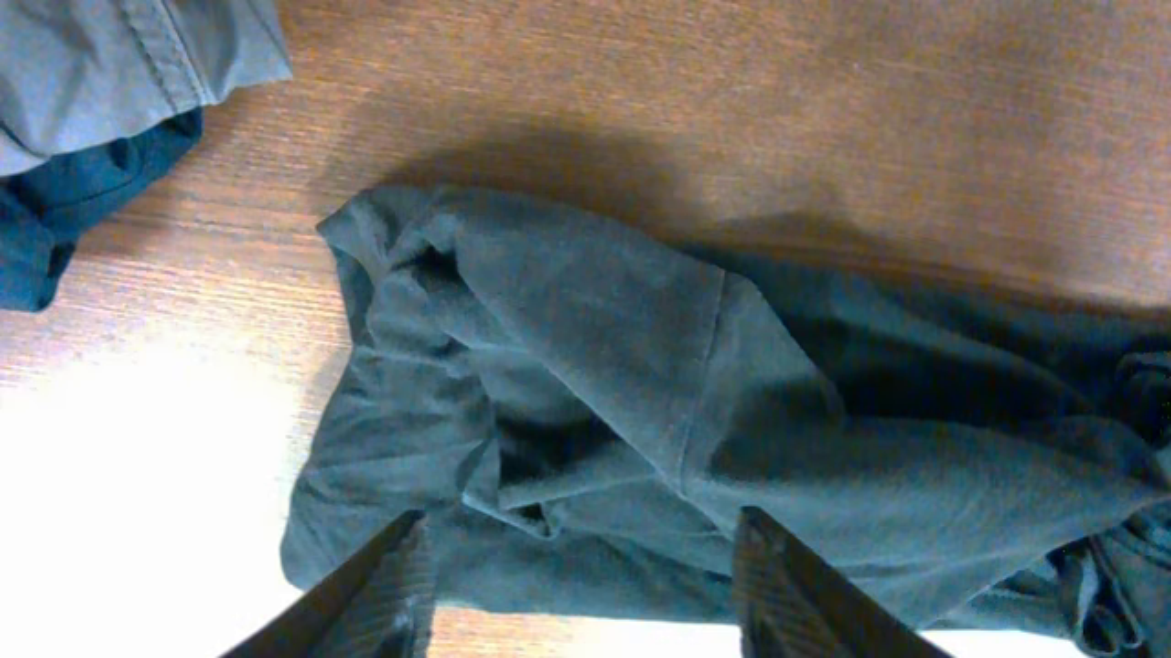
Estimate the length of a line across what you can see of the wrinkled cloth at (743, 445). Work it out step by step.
Physical size ≈ 15.8 cm
Edges: (723, 620), (765, 261)
Apparent size = √((765 − 723)² + (620 − 261)²) = 361 px
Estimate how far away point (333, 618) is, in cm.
6.1
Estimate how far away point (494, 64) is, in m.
0.210
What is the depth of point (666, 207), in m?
0.226
